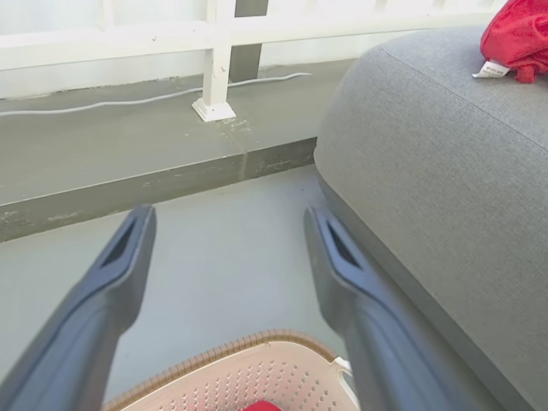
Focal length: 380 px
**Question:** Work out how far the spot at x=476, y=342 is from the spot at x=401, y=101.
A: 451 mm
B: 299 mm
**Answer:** B

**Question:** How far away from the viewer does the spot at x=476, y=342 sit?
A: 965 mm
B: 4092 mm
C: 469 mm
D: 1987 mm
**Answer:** C

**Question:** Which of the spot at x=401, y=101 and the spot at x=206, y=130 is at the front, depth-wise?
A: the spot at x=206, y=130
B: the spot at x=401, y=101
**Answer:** B

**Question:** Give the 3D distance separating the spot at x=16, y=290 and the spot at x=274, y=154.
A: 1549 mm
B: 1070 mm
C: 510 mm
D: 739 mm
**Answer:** C

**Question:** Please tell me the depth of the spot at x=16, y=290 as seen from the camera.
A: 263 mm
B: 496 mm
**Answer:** B

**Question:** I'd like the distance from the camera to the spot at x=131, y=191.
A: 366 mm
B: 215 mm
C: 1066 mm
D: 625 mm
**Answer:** D

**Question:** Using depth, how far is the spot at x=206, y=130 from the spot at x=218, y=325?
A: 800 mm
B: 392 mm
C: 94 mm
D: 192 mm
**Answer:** B

